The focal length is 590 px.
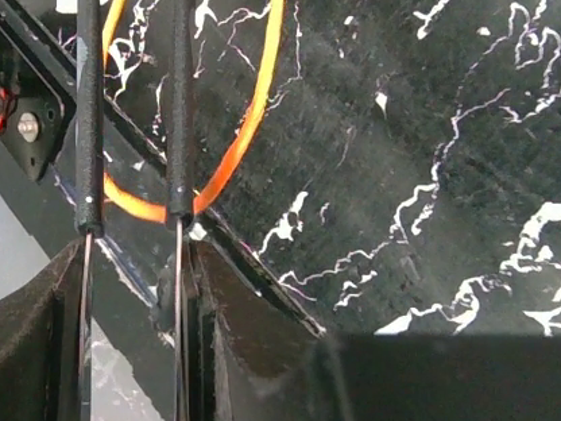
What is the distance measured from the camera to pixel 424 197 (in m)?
0.24

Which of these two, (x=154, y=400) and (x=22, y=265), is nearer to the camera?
(x=154, y=400)

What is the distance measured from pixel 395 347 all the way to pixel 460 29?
20.2 cm

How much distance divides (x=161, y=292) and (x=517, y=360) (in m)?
0.29

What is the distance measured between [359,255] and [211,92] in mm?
104

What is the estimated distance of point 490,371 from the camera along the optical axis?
3.7 cm

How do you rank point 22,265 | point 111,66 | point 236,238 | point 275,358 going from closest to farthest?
point 275,358, point 236,238, point 111,66, point 22,265

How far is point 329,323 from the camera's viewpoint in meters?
0.27

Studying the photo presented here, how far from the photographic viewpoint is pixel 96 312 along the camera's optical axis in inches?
14.43

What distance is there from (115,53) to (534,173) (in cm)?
21.3

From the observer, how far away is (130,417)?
370mm

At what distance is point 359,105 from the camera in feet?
0.80

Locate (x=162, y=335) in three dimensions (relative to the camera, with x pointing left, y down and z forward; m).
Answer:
(0.068, 0.072, 0.332)

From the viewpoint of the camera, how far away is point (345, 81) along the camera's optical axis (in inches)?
9.61

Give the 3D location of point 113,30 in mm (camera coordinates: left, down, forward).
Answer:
(91, -99, 308)

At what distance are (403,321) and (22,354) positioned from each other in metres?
0.20

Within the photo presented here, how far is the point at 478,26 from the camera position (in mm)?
214

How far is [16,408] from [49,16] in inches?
12.62

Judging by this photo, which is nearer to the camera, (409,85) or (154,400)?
(409,85)

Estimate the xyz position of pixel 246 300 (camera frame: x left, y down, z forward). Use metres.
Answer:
(0.006, 0.015, 0.101)

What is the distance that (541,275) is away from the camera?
0.728 ft

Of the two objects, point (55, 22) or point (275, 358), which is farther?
point (55, 22)

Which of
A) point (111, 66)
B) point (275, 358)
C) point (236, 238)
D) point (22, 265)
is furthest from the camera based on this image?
point (22, 265)
